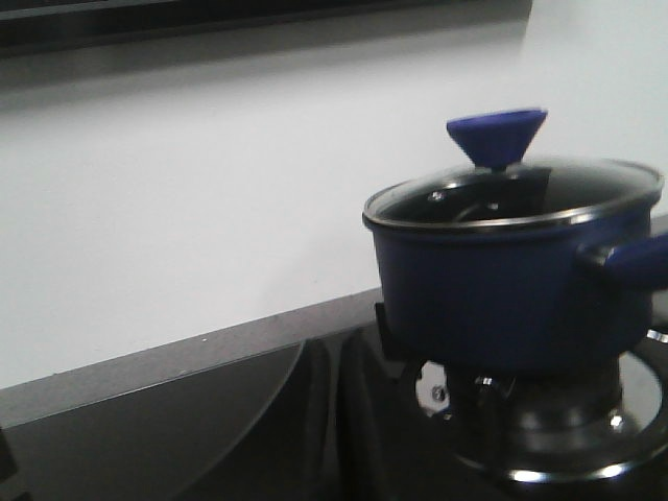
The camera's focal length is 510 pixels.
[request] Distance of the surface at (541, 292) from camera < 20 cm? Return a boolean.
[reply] False
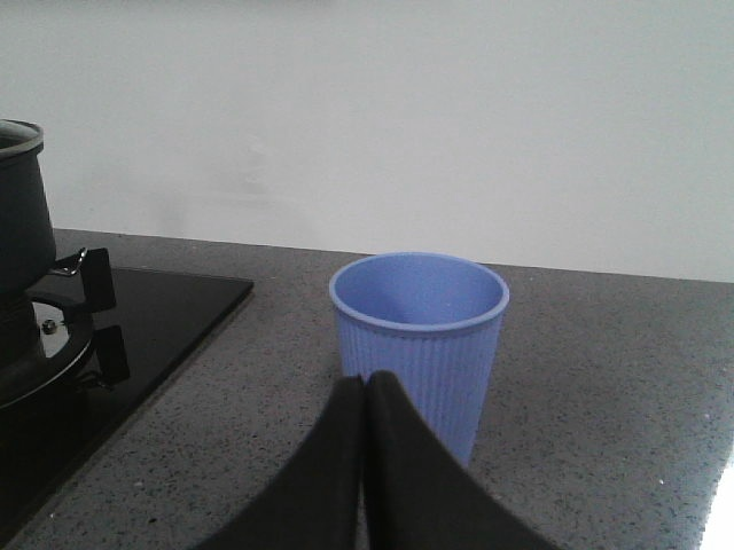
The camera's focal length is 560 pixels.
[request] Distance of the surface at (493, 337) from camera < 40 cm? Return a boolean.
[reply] True
